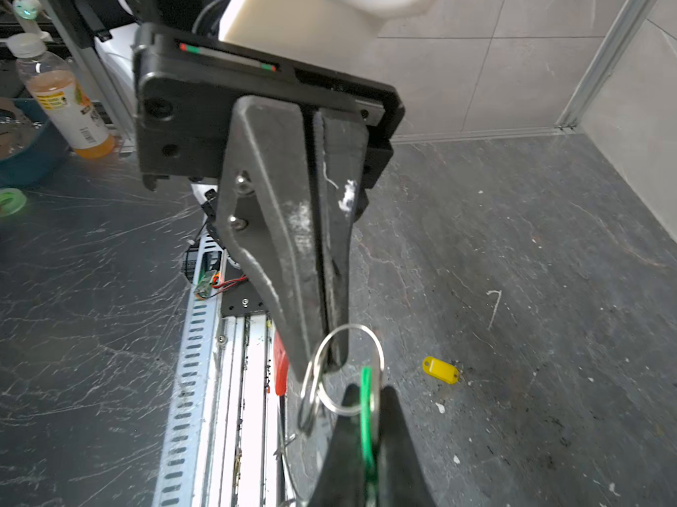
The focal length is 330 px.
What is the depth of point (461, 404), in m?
0.426
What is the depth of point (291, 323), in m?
0.102
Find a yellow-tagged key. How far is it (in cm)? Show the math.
Position in the image: (442, 370)
Opposite edges: (423, 362), (458, 378)
Size in pixels = sqrt((458 - 423)^2 + (378 - 362)^2) = 38 px
Physical size: about 4.9 cm
Distance = focal length * physical size / size in pixels = 330 * 4.9 / 38 = 42.6 cm
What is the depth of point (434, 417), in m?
0.415
